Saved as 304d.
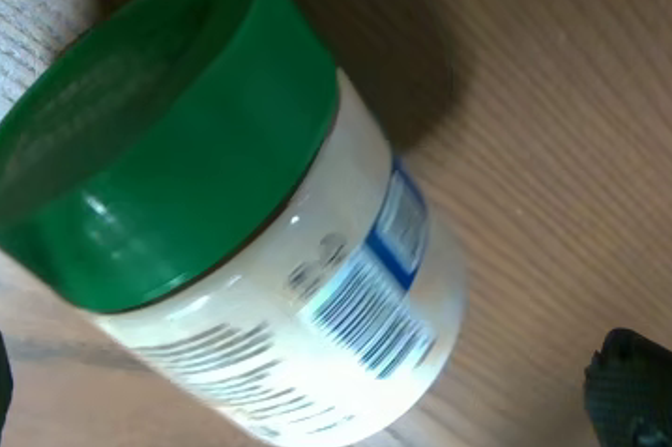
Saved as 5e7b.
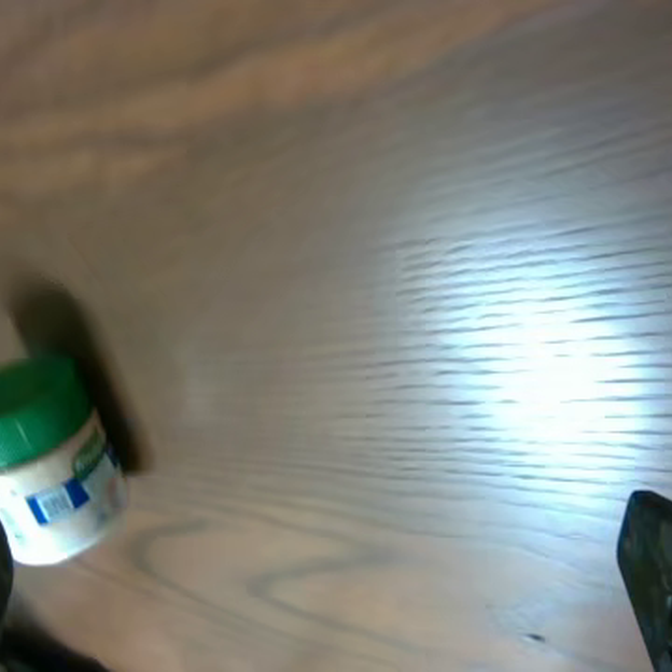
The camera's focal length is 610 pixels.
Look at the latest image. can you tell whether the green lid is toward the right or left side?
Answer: left
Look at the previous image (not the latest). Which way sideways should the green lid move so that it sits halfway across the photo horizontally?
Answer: right
